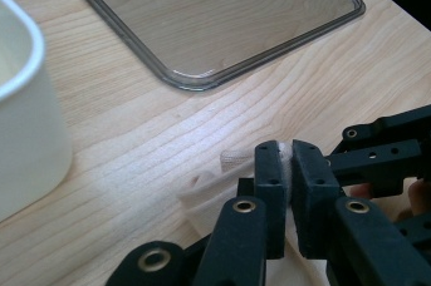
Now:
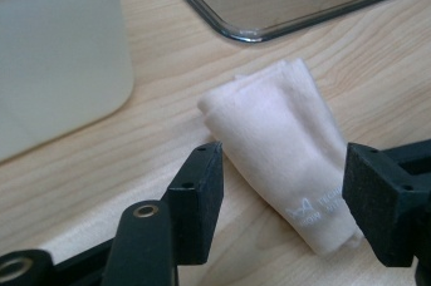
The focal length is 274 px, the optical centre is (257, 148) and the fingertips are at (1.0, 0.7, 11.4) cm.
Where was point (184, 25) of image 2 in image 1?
[124, 72]
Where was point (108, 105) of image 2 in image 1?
[44, 188]
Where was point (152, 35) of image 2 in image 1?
[89, 87]
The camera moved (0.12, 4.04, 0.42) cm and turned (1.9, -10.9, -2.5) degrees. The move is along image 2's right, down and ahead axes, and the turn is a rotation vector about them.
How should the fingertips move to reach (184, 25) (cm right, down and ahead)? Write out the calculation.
In image 1: (124, 72)
Lens distortion: small
Without the rotation = (124, 72) rotated by (-1.9, 10.9, 2.5) degrees = (187, 82)
Disparity in y = 82 - 25 = 57 px
Pixels from centre = 82 - 148 = -66 px
Depth = (focal length * move down - pixels from centre * move ahead) / disparity = (274 * 4.04 - (-66) * 0.42) / 57 = (1106.96 - (-27.72)) / 57 = 1134.68 / 57 = 19.9 cm
Right of the camera = (x - centre x) * depth / focal length = (184 - 257) * 19.9 / 274 = -5.3 cm
Down from the camera = (y - centre y) * depth / focal length = (25 - 148) * 19.9 / 274 = -8.9 cm
From the fingertips = (right, down, depth) - fingertips = (-5.3, -8.9, 19.9) - (1.0, 0.7, 11.4) = (-6.3, -9.6, 8.5) cm
If I closed now, would that point be between the fingertips? no
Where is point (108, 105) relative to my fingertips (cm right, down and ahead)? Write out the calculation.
In image 1: (44, 188)
Lens distortion: small
Without the rotation = (44, 188) rotated by (-1.9, 10.9, 2.5) degrees = (115, 185)
Disparity in y = 185 - 105 = 80 px
Pixels from centre = 185 - 148 = 37 px
Depth = (focal length * move down - pixels from centre * move ahead) / disparity = (274 * 4.04 - 37 * 0.42) / 80 = (1106.96 - 15.54) / 80 = 1091.42 / 80 = 13.6 cm
Right of the camera = (x - centre x) * depth / focal length = (108 - 257) * 13.6 / 274 = -7.4 cm
Down from the camera = (y - centre y) * depth / focal length = (105 - 148) * 13.6 / 274 = -2.1 cm
From the fingertips = (right, down, depth) - fingertips = (-7.4, -2.1, 13.6) - (1.0, 0.7, 11.4) = (-8.4, -2.8, 2.2) cm
If I closed now, would that point be between the fingertips? no
